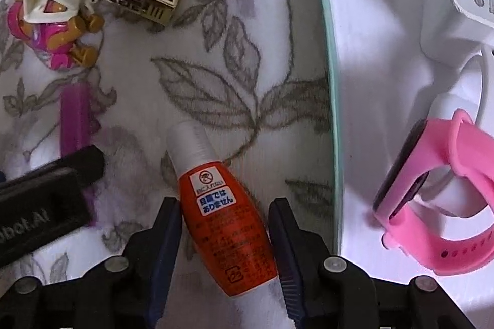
If the white charger plug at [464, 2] should be pushed toward the small orange bottle at [226, 227], do the fingers go on its left or right side in the camera image?
=> Right.
In top-left-origin pixel coordinates, would checking whether the y of the white charger plug is below the y of the small orange bottle at [226, 227] numerically return true?
=> Yes.
Which way should I slide the picture under the crop box to centre the white charger plug, right or left?
=> Left.
Which side, left or right, should the arm veer to deliberately nudge the pink watch?
=> Right.
Would someone who claims the pink watch lies left of the image centre be mistaken?
=> Yes.
If fog creeps into the image from the bottom edge, which of the white charger plug or the pink watch is swallowed first?
=> The pink watch.
